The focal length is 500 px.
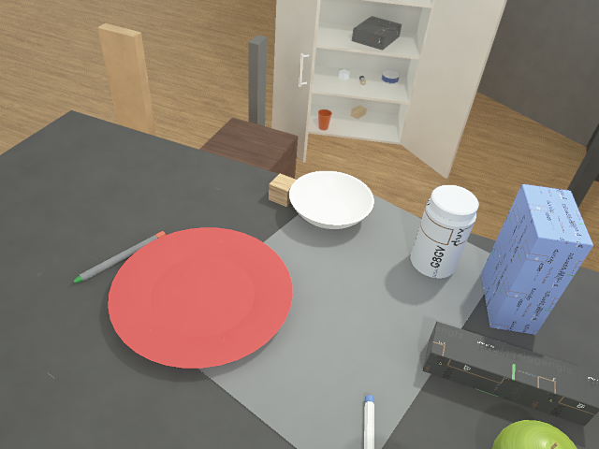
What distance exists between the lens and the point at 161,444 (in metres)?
0.520

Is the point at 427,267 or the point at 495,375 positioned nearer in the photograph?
the point at 495,375

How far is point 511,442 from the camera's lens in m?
0.481

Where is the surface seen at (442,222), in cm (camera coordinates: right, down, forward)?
(18.3, -0.3, 64.7)

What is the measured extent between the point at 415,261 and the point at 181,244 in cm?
33.3

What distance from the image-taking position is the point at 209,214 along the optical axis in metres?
0.786

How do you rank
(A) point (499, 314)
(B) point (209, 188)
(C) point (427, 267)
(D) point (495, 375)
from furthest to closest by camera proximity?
(B) point (209, 188) → (C) point (427, 267) → (A) point (499, 314) → (D) point (495, 375)

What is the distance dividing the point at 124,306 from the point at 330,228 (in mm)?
307

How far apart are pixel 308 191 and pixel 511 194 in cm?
174.5

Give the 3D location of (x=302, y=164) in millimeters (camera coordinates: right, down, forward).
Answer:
(15, -280, 2344)

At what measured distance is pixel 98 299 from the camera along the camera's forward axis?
2.134ft

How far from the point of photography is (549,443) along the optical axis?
46.9 centimetres

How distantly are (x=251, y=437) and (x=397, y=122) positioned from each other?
2335 mm

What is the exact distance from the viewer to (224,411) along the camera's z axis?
551 mm

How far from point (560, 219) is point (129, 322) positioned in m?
0.519

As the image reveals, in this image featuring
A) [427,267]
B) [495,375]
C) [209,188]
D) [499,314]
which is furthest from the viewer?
[209,188]

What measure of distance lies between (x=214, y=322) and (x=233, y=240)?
0.139m

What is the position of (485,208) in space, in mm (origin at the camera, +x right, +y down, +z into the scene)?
(808, -71, 2194)

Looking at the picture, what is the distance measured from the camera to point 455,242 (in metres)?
0.663

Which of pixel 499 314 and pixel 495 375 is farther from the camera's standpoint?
pixel 499 314

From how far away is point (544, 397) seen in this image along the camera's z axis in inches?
21.93

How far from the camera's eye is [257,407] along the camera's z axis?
1.821 feet
